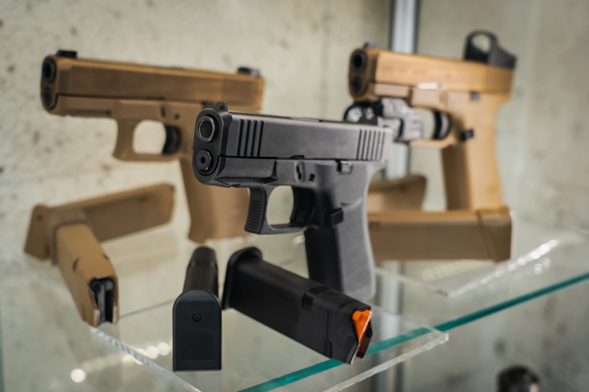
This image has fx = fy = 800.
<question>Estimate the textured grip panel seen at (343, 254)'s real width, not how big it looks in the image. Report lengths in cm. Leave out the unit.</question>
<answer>4.4</answer>
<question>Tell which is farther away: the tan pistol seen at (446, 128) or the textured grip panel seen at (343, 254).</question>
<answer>tan pistol</answer>
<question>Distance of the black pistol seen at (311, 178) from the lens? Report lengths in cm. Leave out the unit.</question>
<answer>50.1</answer>
